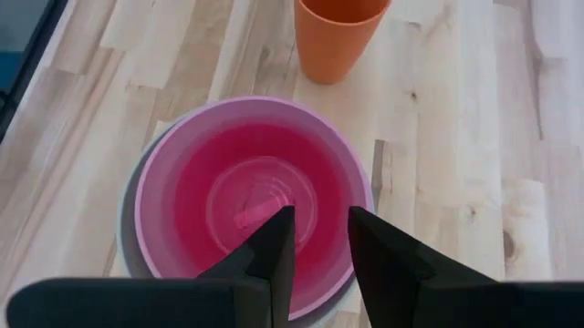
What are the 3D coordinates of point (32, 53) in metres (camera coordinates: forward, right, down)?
(0.315, -0.281, -0.122)

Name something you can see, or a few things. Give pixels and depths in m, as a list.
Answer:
- magenta bowl [247, 195]: 0.254 m

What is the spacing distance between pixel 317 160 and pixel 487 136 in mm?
206

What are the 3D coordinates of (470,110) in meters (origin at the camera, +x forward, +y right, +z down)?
(0.318, 0.191, -0.060)

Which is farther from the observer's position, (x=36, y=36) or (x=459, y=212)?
(x=36, y=36)

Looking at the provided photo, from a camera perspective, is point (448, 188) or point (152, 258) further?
point (448, 188)

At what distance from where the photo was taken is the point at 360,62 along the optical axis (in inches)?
12.98

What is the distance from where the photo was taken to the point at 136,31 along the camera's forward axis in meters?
0.329

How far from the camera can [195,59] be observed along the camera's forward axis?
32.2 cm

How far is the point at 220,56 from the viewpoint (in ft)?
1.064

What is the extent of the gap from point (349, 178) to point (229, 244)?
0.110 metres

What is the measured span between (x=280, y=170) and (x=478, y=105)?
23.3 cm

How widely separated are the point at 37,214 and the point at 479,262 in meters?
0.411

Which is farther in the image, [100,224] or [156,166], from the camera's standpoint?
[100,224]

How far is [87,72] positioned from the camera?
312mm

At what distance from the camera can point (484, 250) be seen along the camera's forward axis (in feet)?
0.908

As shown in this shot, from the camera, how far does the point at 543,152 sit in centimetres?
30.8

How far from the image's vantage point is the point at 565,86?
13.08 inches
